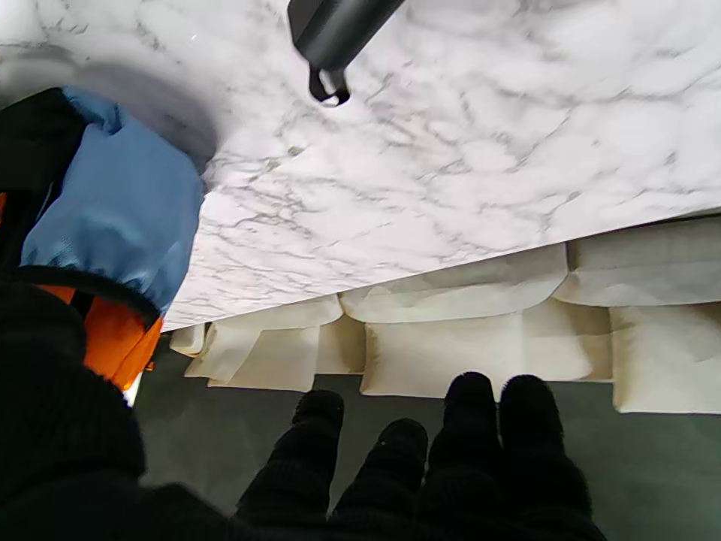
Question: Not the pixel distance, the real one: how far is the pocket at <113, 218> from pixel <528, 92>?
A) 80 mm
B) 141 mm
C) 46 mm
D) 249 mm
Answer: D

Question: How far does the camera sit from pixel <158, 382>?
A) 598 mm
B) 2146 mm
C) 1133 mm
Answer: C

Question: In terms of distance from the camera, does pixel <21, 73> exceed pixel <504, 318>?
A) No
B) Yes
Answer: A

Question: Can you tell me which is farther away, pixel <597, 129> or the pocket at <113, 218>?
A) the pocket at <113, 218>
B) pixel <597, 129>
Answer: B

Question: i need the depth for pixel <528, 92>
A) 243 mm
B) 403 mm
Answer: A

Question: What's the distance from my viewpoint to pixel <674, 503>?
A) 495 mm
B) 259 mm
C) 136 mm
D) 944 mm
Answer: A

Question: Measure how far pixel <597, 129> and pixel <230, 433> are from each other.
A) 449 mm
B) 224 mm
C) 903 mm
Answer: C

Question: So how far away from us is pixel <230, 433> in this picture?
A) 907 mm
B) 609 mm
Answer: A

